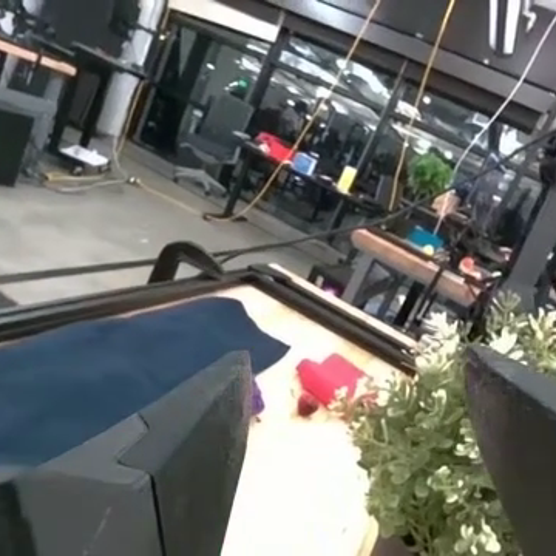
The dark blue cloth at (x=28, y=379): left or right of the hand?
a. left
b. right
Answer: a.
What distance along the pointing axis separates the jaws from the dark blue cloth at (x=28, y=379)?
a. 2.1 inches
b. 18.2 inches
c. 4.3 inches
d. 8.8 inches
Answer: d.
